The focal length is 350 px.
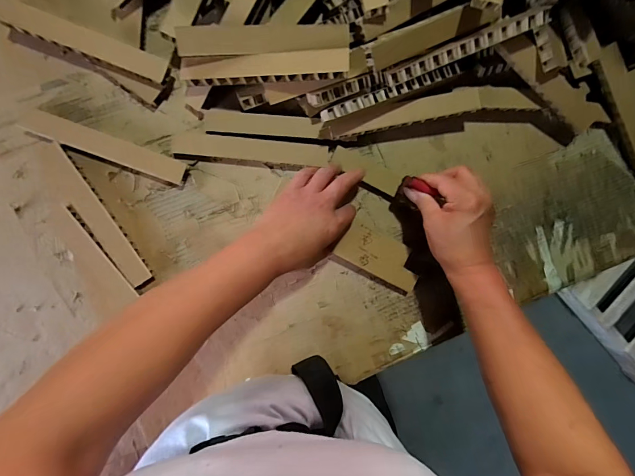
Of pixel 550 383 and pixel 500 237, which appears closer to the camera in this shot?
pixel 550 383

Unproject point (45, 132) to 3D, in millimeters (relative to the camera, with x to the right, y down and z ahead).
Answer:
(-343, -134, 437)

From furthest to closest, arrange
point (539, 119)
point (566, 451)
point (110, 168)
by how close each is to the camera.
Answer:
1. point (539, 119)
2. point (110, 168)
3. point (566, 451)

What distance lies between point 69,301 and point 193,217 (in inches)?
7.41

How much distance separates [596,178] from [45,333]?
0.808m

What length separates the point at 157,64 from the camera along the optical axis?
44.4cm

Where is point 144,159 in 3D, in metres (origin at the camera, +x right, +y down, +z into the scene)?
(-0.226, -0.103, 0.451)

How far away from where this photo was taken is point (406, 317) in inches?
19.78

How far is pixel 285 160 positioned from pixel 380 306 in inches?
9.65

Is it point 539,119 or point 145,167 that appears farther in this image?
point 539,119

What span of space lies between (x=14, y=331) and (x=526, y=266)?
27.83 inches

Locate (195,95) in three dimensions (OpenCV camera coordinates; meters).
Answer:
(-0.163, -0.190, 0.461)

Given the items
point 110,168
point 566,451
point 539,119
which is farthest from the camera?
point 539,119

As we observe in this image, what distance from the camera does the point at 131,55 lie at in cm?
42.9

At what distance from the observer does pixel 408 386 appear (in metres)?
1.266

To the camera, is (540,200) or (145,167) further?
(540,200)

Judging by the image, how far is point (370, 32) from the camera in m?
0.421

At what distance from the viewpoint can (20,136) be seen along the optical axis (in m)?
0.444

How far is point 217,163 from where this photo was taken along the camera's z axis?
0.465 metres

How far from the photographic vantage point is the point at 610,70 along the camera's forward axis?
474 mm

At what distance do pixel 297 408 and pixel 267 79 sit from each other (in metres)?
0.364

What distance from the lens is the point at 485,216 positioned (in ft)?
1.270

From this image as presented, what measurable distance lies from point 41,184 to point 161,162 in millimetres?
153
